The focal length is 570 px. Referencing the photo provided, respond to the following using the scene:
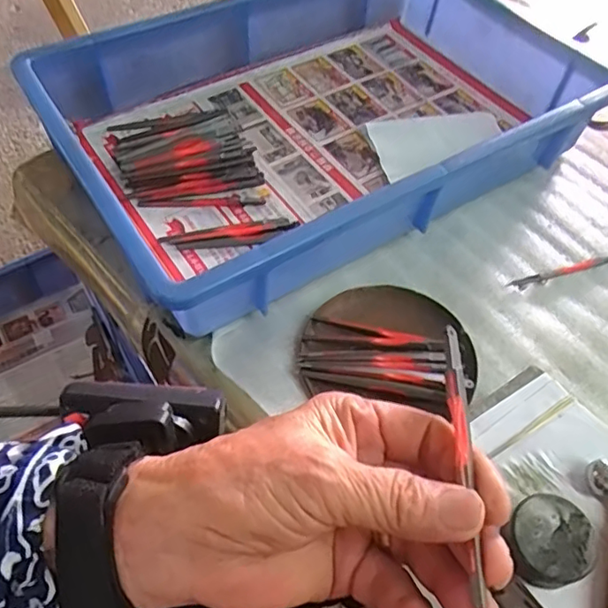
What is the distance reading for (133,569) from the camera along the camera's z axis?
203mm

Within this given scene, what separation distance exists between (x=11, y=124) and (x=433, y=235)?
124.5 cm

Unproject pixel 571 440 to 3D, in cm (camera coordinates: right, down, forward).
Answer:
(14.3, 7.3, 30.8)

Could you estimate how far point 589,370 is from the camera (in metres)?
0.402

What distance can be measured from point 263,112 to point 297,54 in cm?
9.6

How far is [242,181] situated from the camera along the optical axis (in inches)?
18.91

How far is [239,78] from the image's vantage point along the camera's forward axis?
1.844ft

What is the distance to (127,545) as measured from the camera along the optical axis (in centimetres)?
20.0

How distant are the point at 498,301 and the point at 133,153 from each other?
0.320 meters

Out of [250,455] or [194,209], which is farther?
[194,209]

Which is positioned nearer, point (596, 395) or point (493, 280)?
point (596, 395)

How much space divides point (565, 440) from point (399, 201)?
0.594 feet

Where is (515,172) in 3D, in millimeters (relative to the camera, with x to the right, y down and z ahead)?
(181, -112, 486)

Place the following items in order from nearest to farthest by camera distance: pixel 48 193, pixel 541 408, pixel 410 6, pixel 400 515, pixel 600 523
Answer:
pixel 400 515 < pixel 600 523 < pixel 541 408 < pixel 48 193 < pixel 410 6

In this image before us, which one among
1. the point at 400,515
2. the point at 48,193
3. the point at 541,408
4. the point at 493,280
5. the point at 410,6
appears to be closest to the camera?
the point at 400,515

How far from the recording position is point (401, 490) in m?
0.195

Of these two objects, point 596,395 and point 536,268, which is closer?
point 596,395

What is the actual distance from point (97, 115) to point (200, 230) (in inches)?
6.61

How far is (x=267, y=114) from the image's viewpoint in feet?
1.763

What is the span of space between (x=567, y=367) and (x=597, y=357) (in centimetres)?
2.4

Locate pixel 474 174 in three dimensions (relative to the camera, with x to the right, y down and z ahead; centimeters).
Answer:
(12.7, -9.7, 42.6)

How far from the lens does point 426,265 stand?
446 millimetres

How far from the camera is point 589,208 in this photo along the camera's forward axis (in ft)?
1.613
